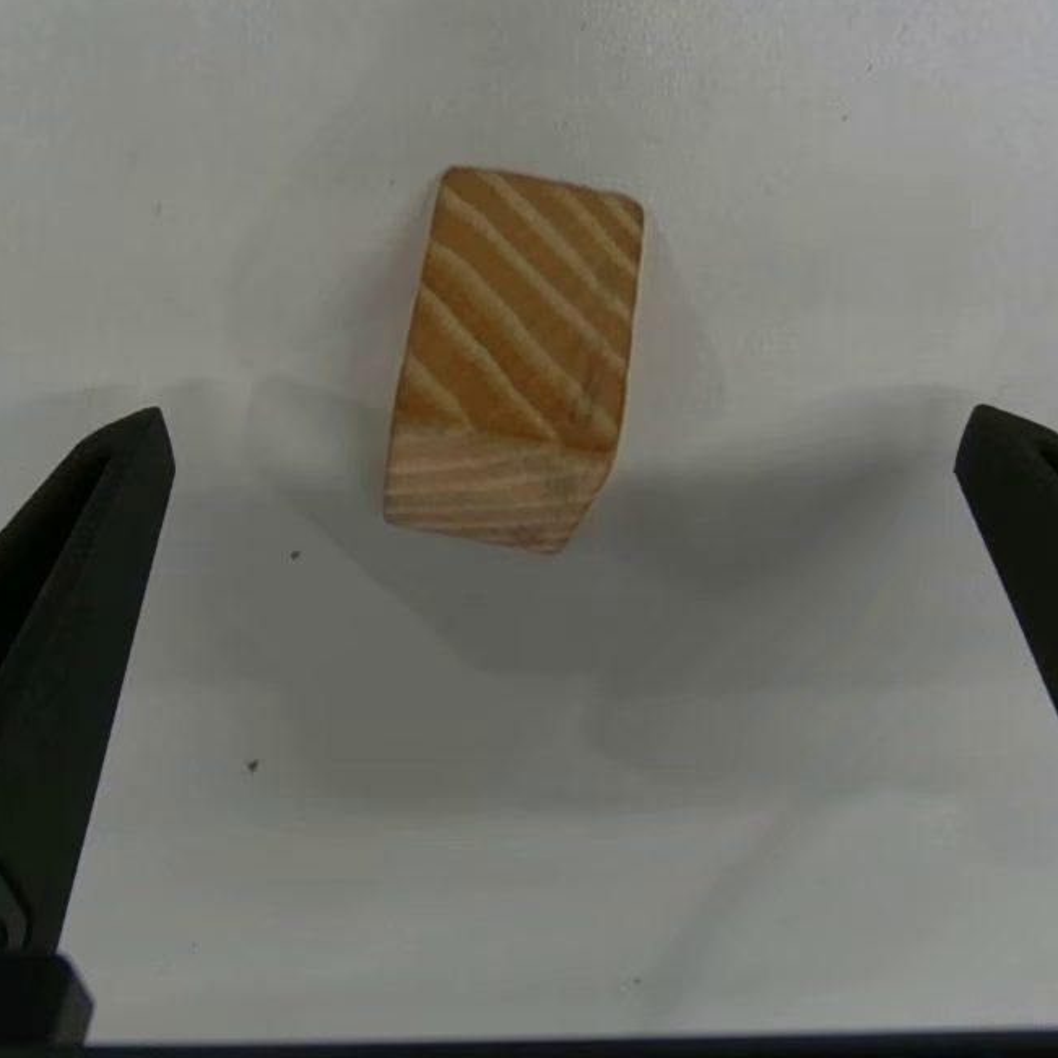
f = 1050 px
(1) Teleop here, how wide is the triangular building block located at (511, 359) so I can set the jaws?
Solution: Around 2.6 cm
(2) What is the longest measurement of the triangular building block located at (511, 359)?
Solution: Around 4.7 cm
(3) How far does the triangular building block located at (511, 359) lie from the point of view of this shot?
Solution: Around 11.9 cm
